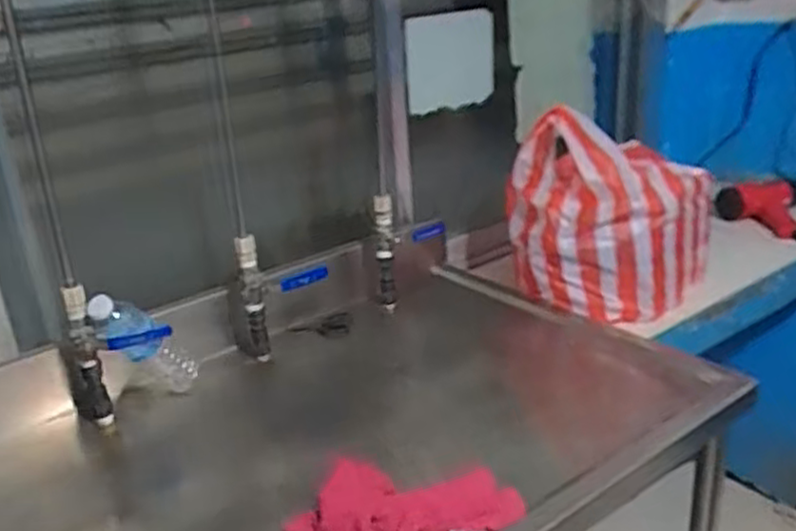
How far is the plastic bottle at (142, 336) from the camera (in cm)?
102.6
